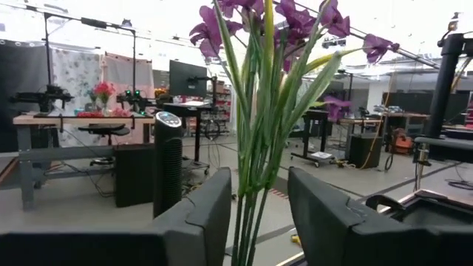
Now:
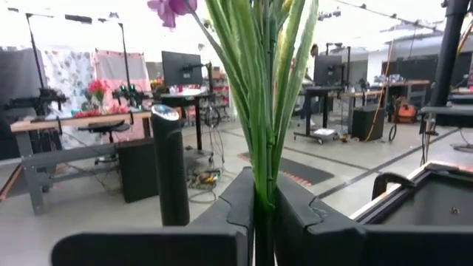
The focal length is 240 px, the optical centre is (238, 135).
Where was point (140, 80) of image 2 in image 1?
[146, 86]
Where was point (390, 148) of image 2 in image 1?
[385, 178]
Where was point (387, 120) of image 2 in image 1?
[384, 150]
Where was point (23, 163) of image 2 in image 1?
[19, 157]
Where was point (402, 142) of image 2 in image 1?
[398, 173]
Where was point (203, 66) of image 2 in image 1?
[209, 79]
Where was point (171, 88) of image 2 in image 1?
[174, 97]
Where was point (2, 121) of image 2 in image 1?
[6, 114]
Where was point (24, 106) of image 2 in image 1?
[29, 100]
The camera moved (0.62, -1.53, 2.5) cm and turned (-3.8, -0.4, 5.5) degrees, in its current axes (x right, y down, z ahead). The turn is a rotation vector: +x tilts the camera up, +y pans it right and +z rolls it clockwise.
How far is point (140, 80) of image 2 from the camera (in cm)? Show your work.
Match in image 1: (146, 86)
Lens distortion: small
Corrected for the turn = (146, 86) rotated by (3.8, 0.4, -5.5) degrees = (141, 78)
Parallax in y = 78 - 80 = -2 px, too small to triangulate
Estimated depth ≈ 343.7 cm
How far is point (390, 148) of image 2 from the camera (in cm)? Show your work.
Match in image 1: (385, 178)
Lens distortion: small
Corrected for the turn = (385, 178) rotated by (3.8, 0.4, -5.5) degrees = (389, 148)
Parallax in x = 389 - 390 = -1 px, too small to triangulate
Estimated depth ≈ 363.0 cm
